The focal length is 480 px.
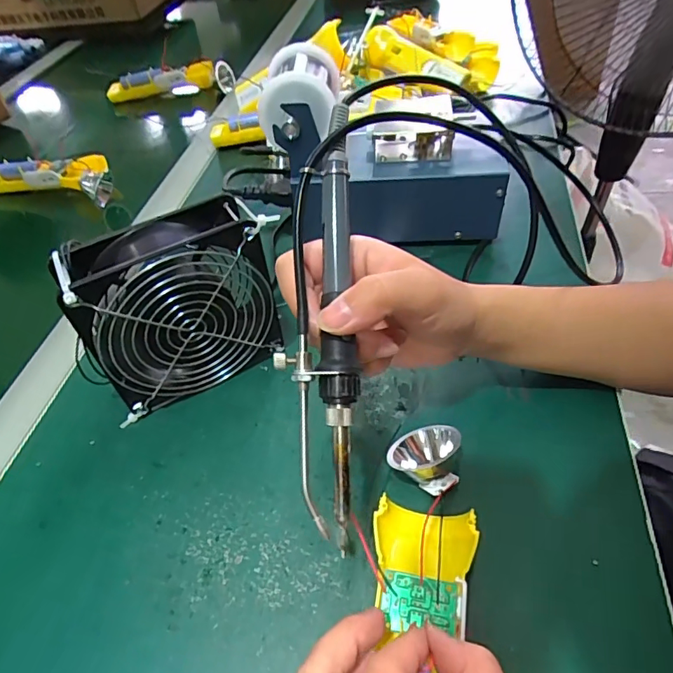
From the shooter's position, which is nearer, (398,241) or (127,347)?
(127,347)

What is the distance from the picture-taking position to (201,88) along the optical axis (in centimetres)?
71.8

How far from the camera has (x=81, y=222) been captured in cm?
60.4

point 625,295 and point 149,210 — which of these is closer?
point 625,295

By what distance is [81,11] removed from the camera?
90.2 cm

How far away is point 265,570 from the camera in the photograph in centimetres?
27.0

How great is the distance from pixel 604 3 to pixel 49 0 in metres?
0.939

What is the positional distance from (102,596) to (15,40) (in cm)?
106.3

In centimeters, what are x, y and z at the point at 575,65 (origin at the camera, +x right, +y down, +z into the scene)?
(28.3, -32.1, 58.7)

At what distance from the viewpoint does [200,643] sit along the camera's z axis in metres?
0.247

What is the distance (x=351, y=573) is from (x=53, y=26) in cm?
113.8

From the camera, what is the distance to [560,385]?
0.338 m

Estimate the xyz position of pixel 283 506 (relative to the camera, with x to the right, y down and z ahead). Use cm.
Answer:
(-3.2, 10.4, 29.3)

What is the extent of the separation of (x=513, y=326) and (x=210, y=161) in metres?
0.451

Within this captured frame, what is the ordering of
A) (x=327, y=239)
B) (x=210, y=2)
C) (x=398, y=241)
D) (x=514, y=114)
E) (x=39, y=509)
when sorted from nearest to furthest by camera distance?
(x=327, y=239)
(x=39, y=509)
(x=398, y=241)
(x=514, y=114)
(x=210, y=2)

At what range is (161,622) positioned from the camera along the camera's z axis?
254 millimetres

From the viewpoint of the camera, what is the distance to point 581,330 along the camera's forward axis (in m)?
0.283

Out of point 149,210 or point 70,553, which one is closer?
point 70,553

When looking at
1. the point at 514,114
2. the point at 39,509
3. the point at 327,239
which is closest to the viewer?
the point at 327,239

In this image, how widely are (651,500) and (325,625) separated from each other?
0.299 meters

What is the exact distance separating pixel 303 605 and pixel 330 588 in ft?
0.056

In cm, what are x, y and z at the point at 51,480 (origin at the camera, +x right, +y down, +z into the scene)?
(-18.9, 9.6, 31.4)

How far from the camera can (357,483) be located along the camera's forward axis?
30.2 centimetres
